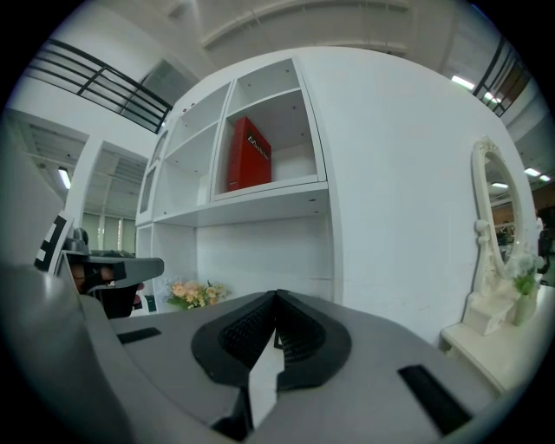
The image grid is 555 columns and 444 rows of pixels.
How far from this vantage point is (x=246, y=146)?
32.9 cm

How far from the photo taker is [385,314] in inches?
12.64

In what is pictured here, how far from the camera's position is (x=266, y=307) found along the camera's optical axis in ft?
0.30

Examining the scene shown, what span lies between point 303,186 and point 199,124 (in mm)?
880

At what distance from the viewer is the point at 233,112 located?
13.66 inches

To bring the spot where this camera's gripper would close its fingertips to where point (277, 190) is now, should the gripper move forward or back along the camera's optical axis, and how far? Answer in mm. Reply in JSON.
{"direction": "forward", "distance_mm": 144}

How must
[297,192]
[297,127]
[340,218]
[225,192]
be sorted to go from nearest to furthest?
[340,218] → [297,192] → [225,192] → [297,127]

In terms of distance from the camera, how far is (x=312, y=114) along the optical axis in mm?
245

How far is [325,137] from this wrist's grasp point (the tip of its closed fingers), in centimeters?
28.0

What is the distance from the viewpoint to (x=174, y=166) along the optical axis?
56.8cm

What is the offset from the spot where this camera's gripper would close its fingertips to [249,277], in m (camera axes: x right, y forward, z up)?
(-0.108, 0.423, -0.175)

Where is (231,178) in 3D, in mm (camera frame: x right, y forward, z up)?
(-113, 308, 112)

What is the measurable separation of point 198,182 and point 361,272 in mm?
932

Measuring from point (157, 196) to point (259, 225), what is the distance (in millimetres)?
512

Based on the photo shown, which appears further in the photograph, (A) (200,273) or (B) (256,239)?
(A) (200,273)

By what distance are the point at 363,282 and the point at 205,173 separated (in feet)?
3.07

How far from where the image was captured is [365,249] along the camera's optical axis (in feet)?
1.25

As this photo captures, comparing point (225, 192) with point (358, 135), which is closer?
point (225, 192)

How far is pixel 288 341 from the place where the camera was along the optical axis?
0.08 m

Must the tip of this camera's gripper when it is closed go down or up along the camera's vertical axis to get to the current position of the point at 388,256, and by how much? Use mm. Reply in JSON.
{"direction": "down", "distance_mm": 55}

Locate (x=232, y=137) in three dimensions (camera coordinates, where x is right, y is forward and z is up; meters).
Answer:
(-0.152, 0.398, 0.299)

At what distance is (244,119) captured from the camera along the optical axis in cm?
32.9

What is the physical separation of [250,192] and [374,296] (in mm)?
499

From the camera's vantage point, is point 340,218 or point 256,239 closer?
point 340,218

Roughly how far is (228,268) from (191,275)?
263mm

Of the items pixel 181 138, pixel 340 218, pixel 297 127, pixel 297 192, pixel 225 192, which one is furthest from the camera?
pixel 181 138

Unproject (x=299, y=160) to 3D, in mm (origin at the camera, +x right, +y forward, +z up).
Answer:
(95, 506, 257)
